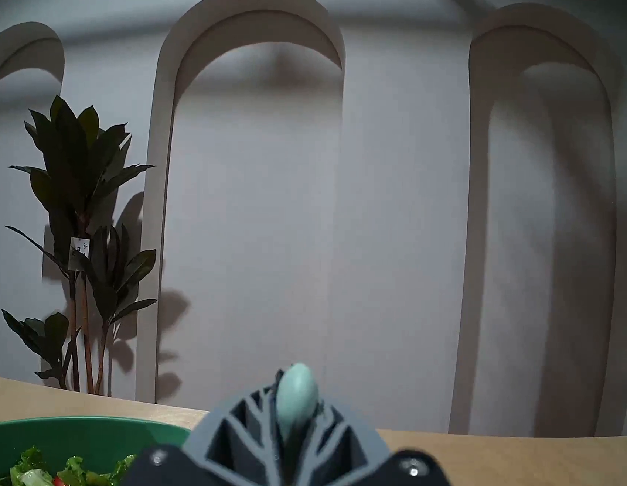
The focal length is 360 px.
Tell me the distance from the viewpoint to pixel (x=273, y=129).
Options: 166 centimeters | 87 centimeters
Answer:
166 centimeters
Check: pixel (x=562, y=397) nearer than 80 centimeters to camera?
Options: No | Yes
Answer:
No
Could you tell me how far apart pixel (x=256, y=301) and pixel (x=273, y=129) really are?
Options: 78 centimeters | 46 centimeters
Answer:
78 centimeters
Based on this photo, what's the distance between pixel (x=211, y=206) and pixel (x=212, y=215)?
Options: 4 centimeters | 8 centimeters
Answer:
4 centimeters
